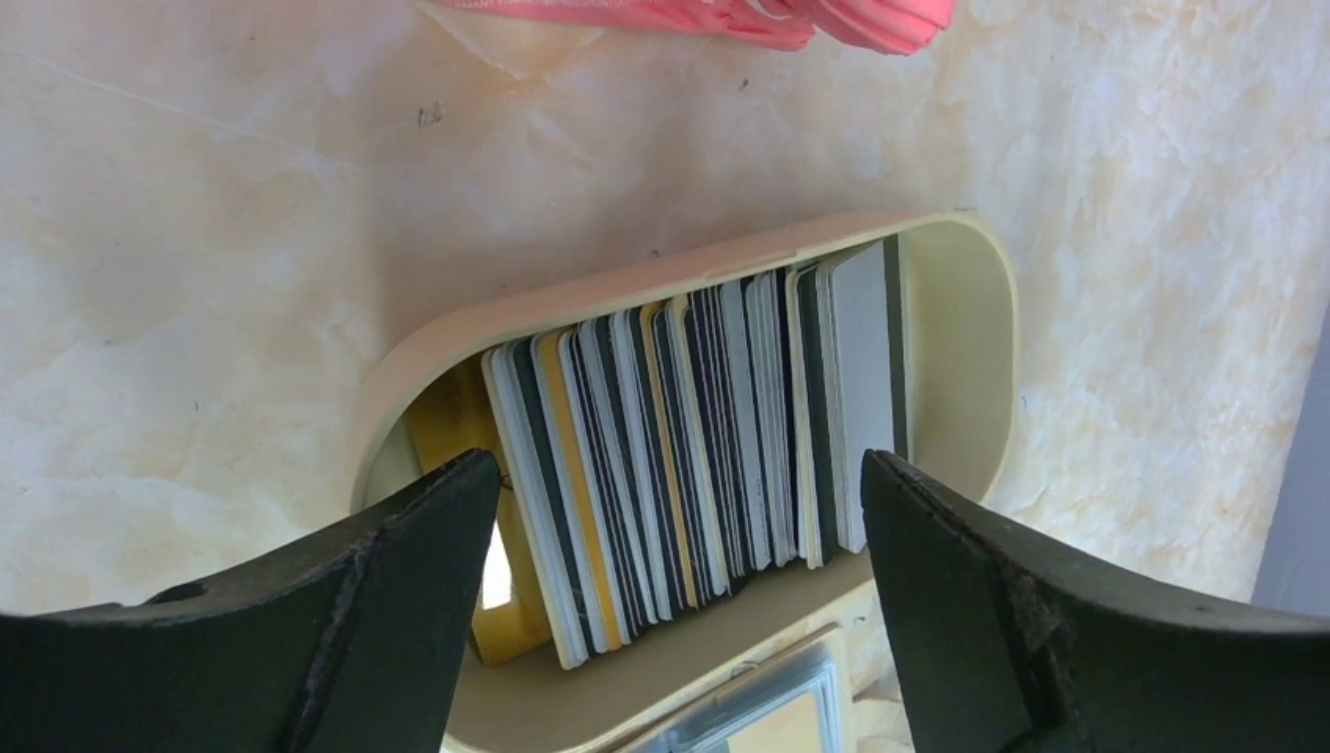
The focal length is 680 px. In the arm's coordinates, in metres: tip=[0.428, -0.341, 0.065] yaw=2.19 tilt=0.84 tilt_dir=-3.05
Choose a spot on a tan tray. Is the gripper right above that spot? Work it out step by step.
Tan tray: pixel (534, 706)
Going straight down, the gripper lands at: (640, 446)
Gap right in the picture ≈ -0.028 m
Gap up in the picture ≈ -0.064 m
Picture right, in the arm's axes = (cos(yaw), sin(yaw)) = (cos(2.19), sin(2.19)) = (-0.580, 0.814)
Picture up, in the arm's axes = (-sin(yaw), cos(yaw)) = (-0.814, -0.580)
Move = gap right × picture right + gap up × picture up = -0.028 × (-0.580, 0.814) + (-0.064) × (-0.814, -0.580) = (0.068, 0.014) m
Target = tip + move = (0.428, -0.341) + (0.068, 0.014) = (0.496, -0.327) m
Distance to move = √(0.068² + 0.014²) = 0.069 m
Lined up (within 0.02 m)? 0.069 ≥ 0.02, so no
